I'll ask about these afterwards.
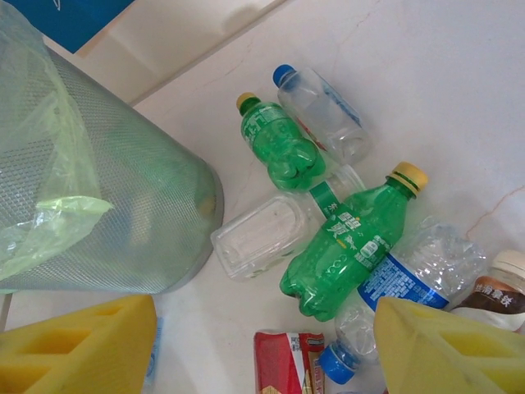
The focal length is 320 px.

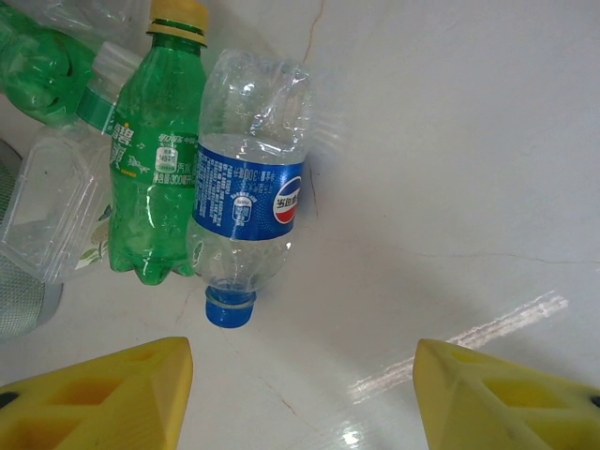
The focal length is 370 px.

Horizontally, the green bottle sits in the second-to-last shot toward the right.
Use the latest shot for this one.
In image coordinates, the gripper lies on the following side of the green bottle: right.
